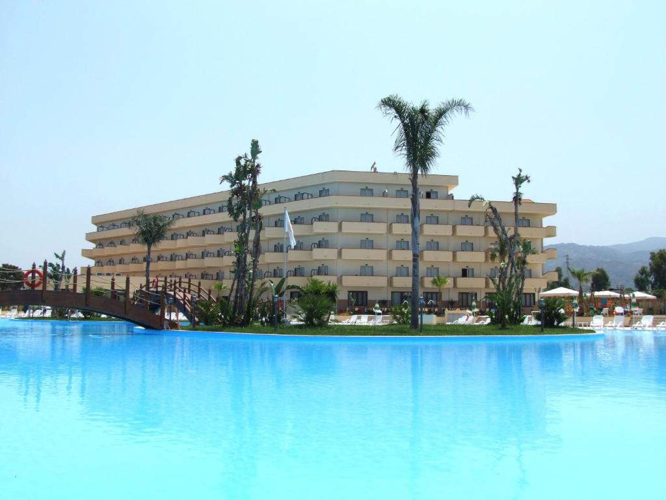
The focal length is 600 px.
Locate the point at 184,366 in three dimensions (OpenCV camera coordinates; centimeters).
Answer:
(-408, 321, 1641)

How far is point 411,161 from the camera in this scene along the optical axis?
94.8ft

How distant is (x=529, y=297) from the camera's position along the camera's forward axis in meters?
58.2

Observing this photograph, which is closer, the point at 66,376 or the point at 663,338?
the point at 66,376

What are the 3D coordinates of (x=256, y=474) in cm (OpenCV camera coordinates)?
(-85, 249, 663)

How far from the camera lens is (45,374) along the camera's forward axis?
571 inches

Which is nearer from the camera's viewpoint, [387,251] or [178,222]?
[387,251]

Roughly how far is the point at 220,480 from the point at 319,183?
50.0m

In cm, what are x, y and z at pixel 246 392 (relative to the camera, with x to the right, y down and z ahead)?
(-174, 285, 1198)

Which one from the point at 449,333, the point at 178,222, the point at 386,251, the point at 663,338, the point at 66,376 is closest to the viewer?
the point at 66,376

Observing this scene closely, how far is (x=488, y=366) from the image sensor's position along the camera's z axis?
16.9 metres

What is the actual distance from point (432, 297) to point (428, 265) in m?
3.09

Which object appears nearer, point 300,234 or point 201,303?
point 201,303

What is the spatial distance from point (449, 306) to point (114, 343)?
36.7 m

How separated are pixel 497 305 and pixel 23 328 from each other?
30.4m

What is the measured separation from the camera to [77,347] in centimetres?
2259

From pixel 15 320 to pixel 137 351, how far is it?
4055 cm

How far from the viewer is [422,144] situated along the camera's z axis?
1130 inches

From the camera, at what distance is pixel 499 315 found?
32.7 metres

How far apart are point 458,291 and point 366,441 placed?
164 feet

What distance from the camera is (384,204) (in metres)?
54.2

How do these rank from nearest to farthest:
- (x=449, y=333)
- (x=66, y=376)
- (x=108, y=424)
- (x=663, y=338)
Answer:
(x=108, y=424) → (x=66, y=376) → (x=449, y=333) → (x=663, y=338)

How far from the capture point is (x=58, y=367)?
16016 mm
